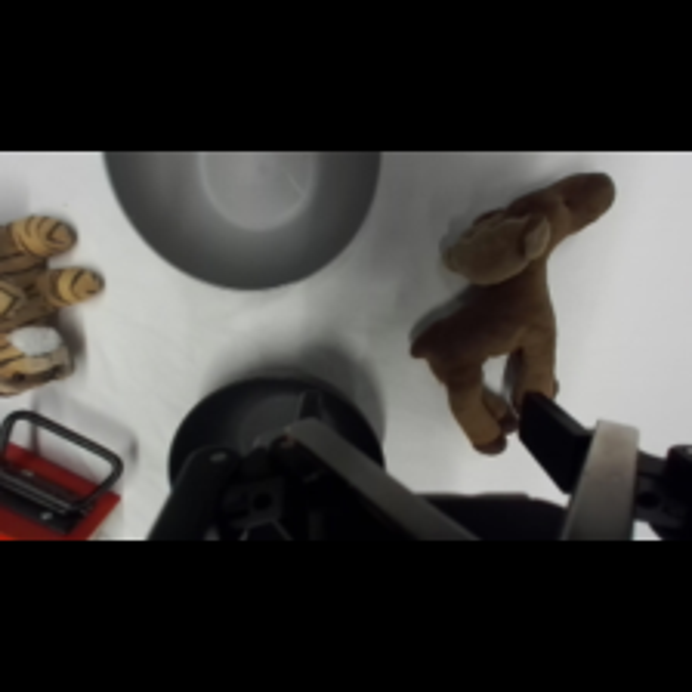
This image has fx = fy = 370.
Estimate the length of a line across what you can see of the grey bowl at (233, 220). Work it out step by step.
Physical size: about 15.5 cm
Opposite edges: (131, 220), (362, 220)
Apparent size = 362 - 131 = 231 px
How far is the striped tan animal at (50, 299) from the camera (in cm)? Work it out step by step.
Physical size: about 12.2 cm
Opposite edges: (50, 220), (50, 378)
Apparent size = 378 - 220 = 158 px
Distance = focal length * physical size / apparent size = 370 * 12.2 / 158 = 28.6 cm
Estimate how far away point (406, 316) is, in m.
0.327
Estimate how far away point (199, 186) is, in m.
0.289
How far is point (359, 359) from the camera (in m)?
0.338
